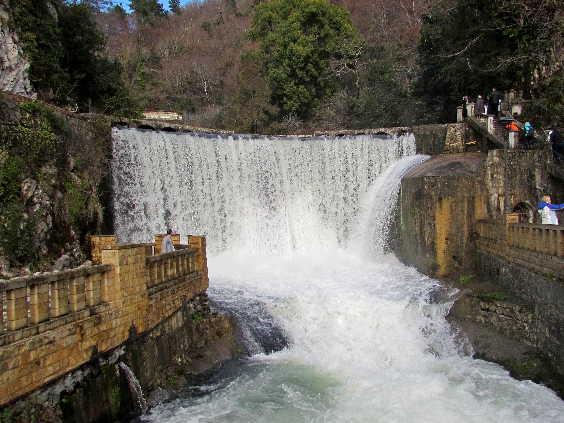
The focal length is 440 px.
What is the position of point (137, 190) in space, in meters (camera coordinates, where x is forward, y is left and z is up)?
(15.89, 5.08, 0.74)

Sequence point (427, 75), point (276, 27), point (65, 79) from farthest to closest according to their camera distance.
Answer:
point (276, 27) → point (427, 75) → point (65, 79)

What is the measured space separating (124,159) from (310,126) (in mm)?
18280

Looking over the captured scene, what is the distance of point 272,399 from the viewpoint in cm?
729

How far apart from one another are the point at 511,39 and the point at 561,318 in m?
16.3

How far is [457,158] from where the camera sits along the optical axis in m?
14.8

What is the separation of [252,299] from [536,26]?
1648cm

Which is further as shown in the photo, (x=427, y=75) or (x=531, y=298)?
(x=427, y=75)

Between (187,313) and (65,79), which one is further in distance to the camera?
(65,79)

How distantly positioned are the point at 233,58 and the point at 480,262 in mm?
36719

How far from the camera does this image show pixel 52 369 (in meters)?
4.88

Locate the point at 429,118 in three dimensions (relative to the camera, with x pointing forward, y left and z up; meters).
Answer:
(26.33, -8.95, 5.61)

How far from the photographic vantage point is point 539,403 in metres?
6.88

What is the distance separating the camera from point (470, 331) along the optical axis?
9179 mm

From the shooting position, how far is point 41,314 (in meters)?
4.88

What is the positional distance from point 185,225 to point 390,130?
10577mm

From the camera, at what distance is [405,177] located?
563 inches

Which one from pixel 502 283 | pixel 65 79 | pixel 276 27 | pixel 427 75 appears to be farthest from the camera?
pixel 276 27

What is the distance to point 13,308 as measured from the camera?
4.54 metres

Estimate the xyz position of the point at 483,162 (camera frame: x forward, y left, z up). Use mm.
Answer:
(12626, -5886, 1416)

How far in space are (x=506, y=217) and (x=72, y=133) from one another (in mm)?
12588

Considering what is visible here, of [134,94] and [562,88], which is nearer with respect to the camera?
[562,88]

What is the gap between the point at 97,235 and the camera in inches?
529
